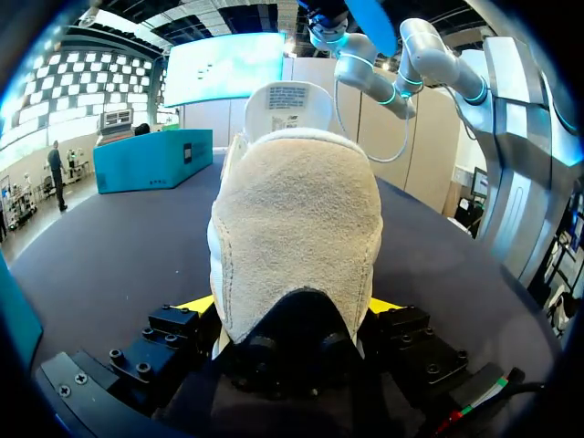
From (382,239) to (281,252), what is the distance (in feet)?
0.726

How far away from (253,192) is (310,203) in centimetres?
2.1

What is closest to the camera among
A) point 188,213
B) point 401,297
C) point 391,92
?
point 401,297

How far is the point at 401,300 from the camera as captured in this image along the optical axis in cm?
14.4

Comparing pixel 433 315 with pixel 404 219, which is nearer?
pixel 433 315

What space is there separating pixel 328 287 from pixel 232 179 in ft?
0.178

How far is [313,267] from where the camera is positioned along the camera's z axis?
6.7 centimetres

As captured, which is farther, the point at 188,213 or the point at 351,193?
the point at 188,213

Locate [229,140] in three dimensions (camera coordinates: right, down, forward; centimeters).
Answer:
(-80.7, -111.4, 231.2)

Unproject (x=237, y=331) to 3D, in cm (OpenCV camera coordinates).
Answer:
(-2.1, 4.3, 6.7)

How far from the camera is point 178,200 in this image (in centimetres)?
32.8

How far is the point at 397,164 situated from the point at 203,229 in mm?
2510

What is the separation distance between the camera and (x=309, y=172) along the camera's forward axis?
0.215ft

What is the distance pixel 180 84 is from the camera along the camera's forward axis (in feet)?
3.645

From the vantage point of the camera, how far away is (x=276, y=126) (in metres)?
0.133

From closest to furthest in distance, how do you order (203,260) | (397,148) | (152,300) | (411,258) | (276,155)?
(276,155) → (152,300) → (203,260) → (411,258) → (397,148)

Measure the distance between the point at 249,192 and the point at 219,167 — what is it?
2.086ft

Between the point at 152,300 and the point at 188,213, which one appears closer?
the point at 152,300

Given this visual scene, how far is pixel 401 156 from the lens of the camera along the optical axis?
2.059 meters

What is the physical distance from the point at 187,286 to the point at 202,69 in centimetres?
175.2

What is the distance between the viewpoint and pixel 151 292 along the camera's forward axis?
13.0 centimetres

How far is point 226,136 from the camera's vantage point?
226.0cm

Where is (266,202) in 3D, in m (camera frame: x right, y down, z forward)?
(-0.008, -0.008, 0.067)
